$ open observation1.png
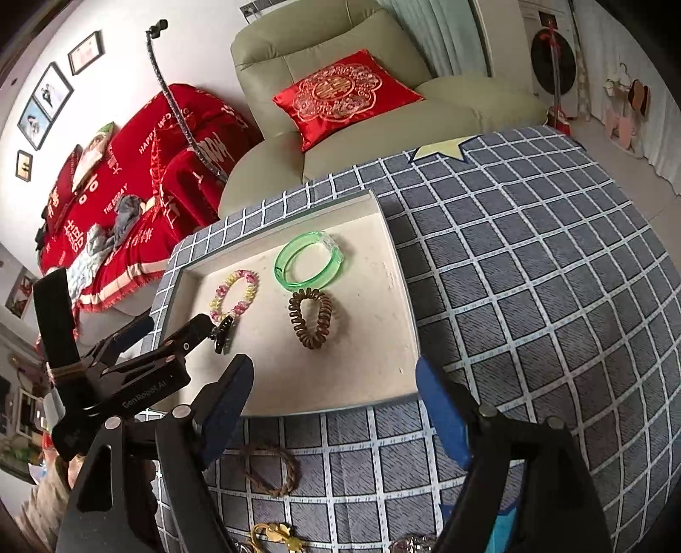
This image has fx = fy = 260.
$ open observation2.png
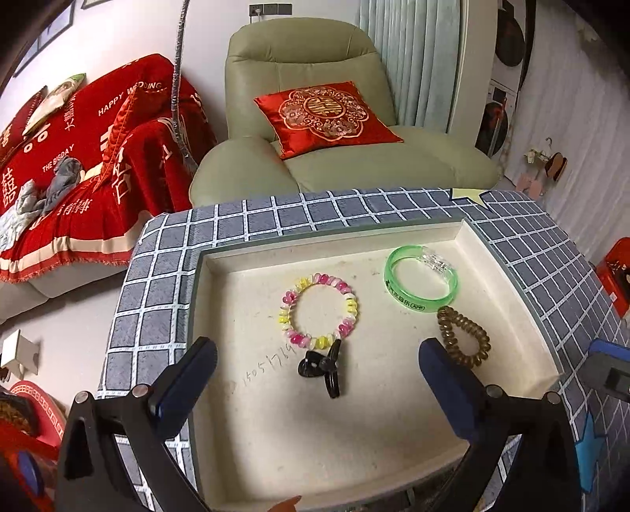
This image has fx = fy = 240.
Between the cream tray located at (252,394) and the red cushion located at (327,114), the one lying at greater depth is the red cushion.
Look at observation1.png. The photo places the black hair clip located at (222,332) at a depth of 10.4 in.
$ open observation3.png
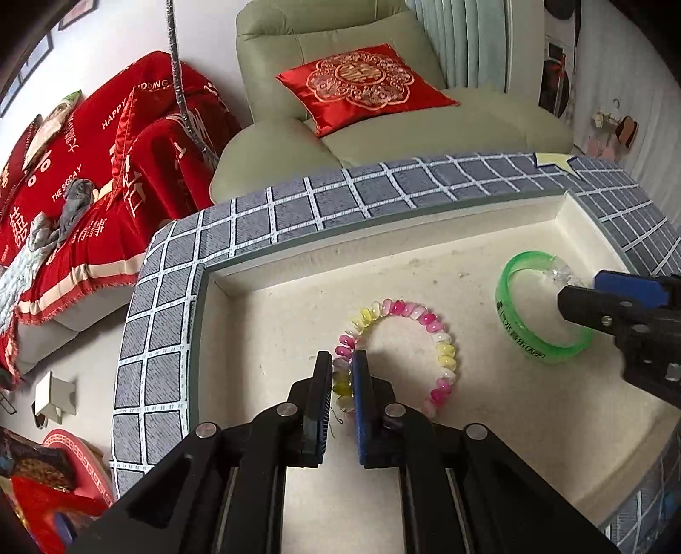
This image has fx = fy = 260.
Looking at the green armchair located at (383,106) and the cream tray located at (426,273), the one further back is the green armchair.
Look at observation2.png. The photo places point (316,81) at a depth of 31.8 in.
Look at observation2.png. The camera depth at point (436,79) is 28.6 in.
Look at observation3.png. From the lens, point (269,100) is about 27.6 in away.
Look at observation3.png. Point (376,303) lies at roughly 5.9 in from the camera.
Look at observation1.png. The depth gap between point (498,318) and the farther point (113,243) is 39.2 in.
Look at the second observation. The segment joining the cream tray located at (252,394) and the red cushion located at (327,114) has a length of 31.7 in.
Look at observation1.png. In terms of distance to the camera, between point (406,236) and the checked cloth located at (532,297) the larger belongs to point (406,236).
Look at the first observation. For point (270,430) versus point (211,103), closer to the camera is point (270,430).
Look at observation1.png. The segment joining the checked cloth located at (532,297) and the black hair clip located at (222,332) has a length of 11.9 in.
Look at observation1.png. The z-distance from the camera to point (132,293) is 40.7 in.
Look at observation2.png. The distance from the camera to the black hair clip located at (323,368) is 6.0 in.
